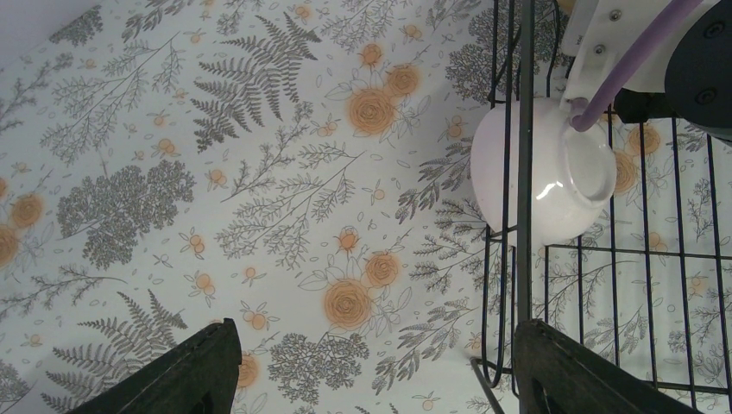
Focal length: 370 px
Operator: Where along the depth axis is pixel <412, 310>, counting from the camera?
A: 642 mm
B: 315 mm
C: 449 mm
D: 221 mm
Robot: B
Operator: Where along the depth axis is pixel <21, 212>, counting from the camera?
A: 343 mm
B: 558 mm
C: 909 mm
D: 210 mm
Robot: A
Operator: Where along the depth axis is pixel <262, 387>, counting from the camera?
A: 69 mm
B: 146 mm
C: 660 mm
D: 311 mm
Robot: D
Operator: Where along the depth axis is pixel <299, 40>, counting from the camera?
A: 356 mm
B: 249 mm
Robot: A
